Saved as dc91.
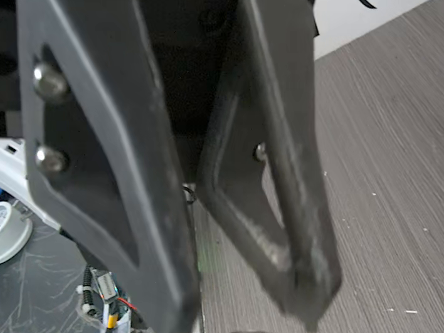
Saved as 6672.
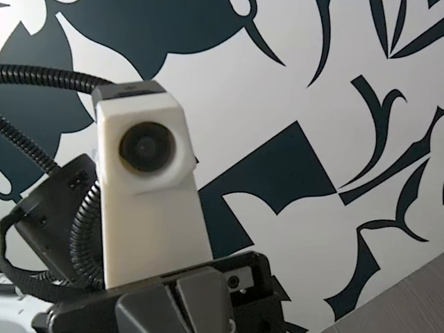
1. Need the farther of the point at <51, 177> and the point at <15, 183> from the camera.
point at <15, 183>
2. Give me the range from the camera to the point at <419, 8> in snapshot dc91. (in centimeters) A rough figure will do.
60
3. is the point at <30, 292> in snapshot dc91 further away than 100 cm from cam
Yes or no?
no
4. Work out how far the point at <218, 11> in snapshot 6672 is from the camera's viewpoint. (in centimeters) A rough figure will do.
64
